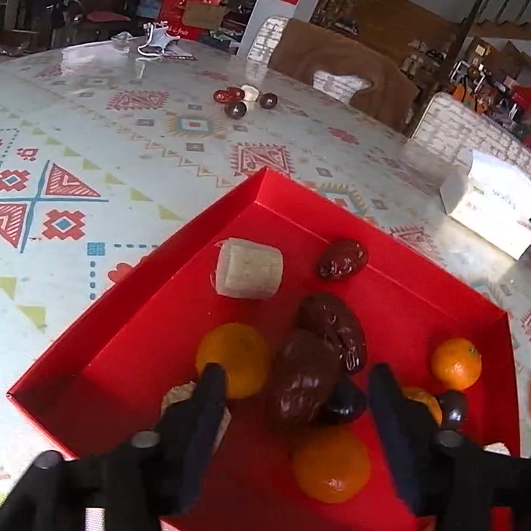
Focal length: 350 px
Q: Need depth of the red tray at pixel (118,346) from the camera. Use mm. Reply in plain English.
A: Maybe 153 millimetres.
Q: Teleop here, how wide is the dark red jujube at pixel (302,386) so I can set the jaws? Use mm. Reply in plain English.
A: I'd say 29 millimetres.
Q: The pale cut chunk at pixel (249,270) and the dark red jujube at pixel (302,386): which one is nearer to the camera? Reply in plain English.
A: Pretty sure it's the dark red jujube.
